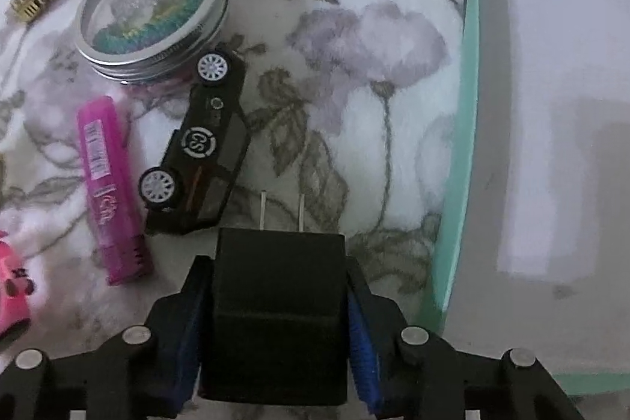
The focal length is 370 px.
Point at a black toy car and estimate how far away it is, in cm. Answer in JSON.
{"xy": [185, 194], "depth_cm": 11.2}
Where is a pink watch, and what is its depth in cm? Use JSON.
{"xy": [11, 319], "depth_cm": 11.3}
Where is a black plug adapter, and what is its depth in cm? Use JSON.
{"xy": [275, 346], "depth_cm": 9.3}
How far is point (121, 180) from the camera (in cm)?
13.9
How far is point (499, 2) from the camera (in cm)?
14.6
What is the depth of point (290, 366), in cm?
9.1
